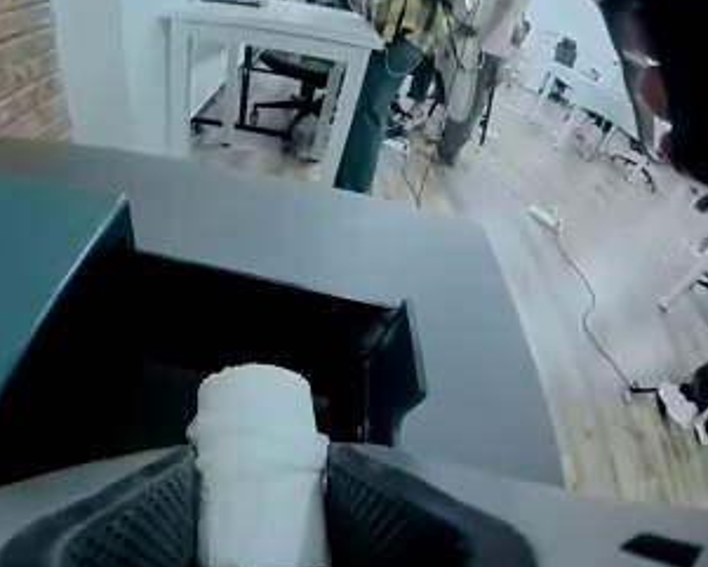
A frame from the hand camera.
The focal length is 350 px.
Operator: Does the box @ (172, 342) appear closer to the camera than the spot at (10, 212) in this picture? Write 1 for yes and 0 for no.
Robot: 0
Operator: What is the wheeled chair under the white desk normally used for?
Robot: Sitting at a desk
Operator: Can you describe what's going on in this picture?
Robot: A black gripper holds a soft-looking white roll by an open dark container on a grey table, with people standing near white desks in the room behind.
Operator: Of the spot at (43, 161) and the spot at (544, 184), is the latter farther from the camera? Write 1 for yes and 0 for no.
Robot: 1
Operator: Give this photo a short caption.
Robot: Gripper holding a white roll over a dark container
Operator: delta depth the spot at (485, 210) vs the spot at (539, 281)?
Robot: 31.5 cm
